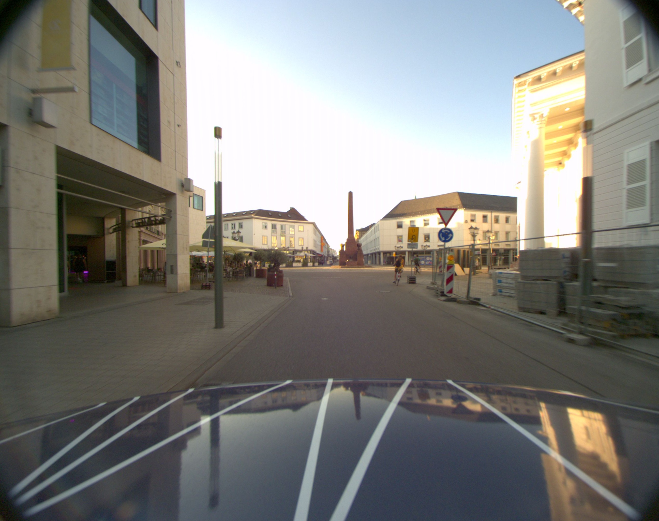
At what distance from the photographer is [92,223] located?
48.2 feet

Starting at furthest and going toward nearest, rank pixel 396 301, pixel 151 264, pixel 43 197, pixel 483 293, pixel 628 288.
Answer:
1. pixel 151 264
2. pixel 483 293
3. pixel 396 301
4. pixel 43 197
5. pixel 628 288

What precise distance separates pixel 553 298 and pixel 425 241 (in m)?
51.4

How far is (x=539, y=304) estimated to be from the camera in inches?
235

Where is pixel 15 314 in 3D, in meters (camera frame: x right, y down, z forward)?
(-6.76, 1.10, 4.97)

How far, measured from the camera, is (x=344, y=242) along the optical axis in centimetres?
3525

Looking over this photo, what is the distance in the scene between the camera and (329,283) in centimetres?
1540

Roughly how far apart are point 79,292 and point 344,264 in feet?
89.4

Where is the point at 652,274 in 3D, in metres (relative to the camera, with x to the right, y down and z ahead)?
(5.96, 0.20, 4.29)

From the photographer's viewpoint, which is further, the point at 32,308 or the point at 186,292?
the point at 186,292

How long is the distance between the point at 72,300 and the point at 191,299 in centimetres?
402

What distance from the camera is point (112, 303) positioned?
802 centimetres

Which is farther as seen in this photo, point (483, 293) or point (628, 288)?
point (483, 293)

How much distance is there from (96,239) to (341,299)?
1780 centimetres

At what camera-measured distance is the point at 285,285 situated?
15.5m

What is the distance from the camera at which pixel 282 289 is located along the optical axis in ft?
43.3

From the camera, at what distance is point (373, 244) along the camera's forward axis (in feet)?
236

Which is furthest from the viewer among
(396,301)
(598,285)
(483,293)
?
(483,293)

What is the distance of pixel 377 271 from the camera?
2396 centimetres

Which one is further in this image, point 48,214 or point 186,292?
point 186,292

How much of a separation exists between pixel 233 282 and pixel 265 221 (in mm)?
39448

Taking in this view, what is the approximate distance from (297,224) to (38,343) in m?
55.2

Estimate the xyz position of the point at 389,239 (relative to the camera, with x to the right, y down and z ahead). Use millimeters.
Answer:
(14657, -6019, 58272)
